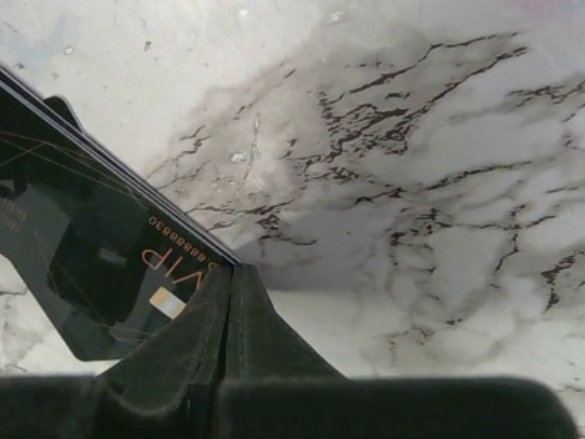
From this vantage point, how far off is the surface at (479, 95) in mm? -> Close to 109 mm.
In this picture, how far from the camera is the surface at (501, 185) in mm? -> 118 mm from the camera.
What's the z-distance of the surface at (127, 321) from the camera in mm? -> The camera is 175 mm from the surface at (127, 321).
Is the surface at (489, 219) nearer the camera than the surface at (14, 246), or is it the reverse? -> The surface at (489, 219) is nearer the lens.
